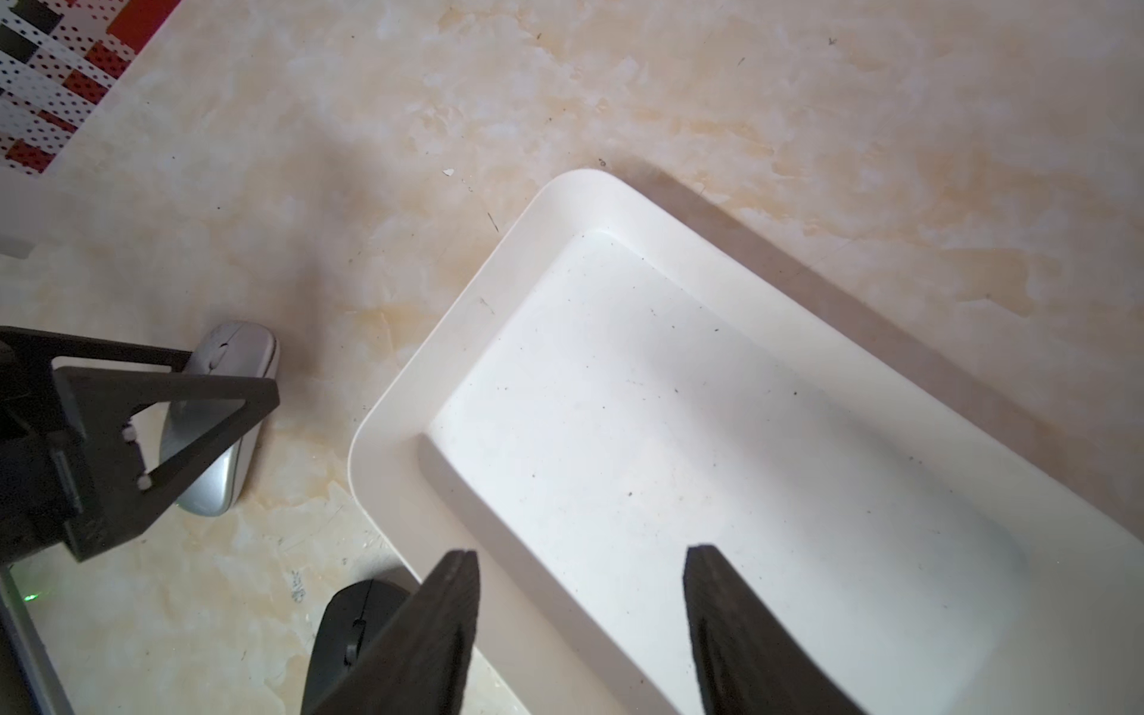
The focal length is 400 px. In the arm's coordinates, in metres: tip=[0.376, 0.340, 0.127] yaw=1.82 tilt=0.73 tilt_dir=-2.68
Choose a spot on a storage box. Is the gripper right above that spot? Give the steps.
Storage box: pixel (680, 403)
Where the gripper would land: (615, 520)
Gap right in the image ≈ 0.034 m
Gap up in the image ≈ 0.054 m
Image right, in the arm's axes = (cos(yaw), sin(yaw)) = (cos(1.82), sin(1.82)) = (-0.247, 0.969)
Image up, in the arm's axes = (-sin(yaw), cos(yaw)) = (-0.969, -0.247)
Move = gap right × image right + gap up × image up = 0.034 × (-0.247, 0.969) + 0.054 × (-0.969, -0.247) = (-0.061, 0.020) m
New position = tip + move = (0.376, 0.340) + (-0.061, 0.020) = (0.315, 0.360) m
Length of the move = √((-0.061)² + 0.020²) = 0.064 m
Lined up (within 0.02 m)? 0.064 ≥ 0.02, so no
